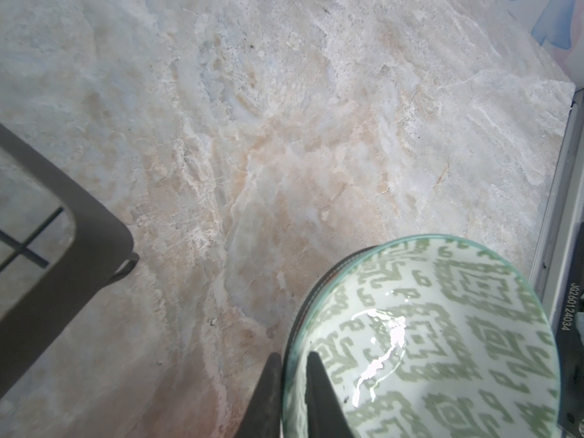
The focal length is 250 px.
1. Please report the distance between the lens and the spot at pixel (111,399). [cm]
About 12.7 centimeters.
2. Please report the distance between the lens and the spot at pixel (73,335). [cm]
About 12.7 centimeters.
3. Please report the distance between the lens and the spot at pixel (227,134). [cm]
About 16.8 centimeters.
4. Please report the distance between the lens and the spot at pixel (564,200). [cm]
About 26.7 centimeters.
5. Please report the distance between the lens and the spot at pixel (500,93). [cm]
About 26.2 centimeters.
